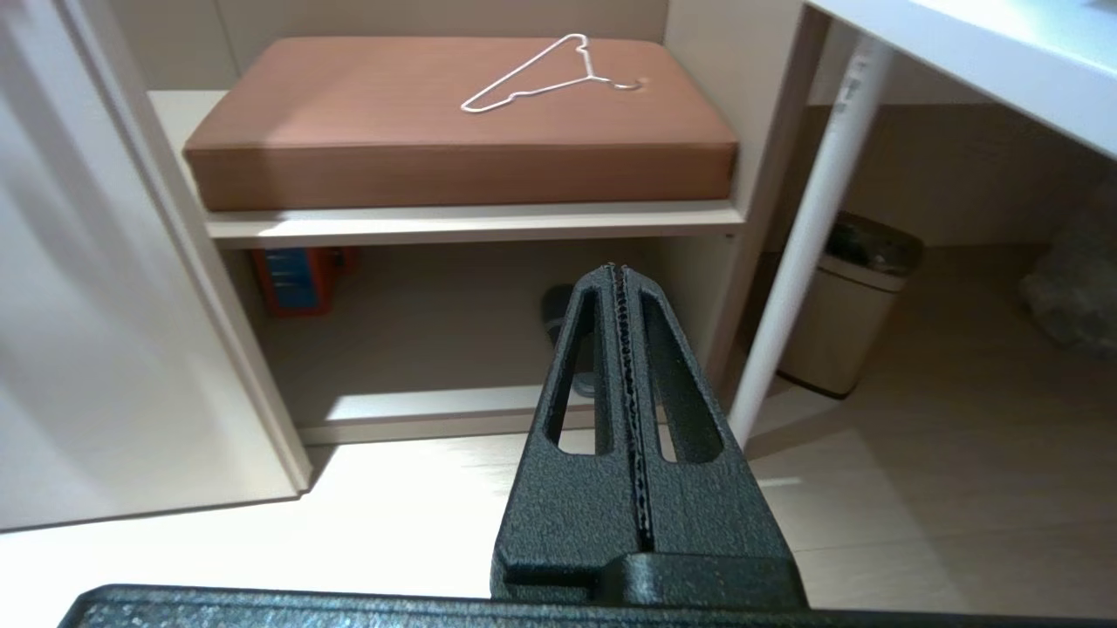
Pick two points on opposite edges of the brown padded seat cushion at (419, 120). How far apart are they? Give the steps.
True span ≈ 67.4 cm
Edge pixels: (200, 126), (720, 113)
Span in the image = √((720 − 200)² + (126 − 113)²) = 520 px
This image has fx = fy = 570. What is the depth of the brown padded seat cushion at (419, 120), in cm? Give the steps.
Depth = focal length × true span / span in the image = 570 × 67.4 / 520 = 73.9 cm
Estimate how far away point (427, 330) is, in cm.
107.6
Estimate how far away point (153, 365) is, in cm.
66.7
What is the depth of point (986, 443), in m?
1.01
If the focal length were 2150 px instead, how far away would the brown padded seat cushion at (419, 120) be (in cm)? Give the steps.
Depth = focal length × true span / span in the image = 2150 × 67.4 / 520 = 278.7 cm
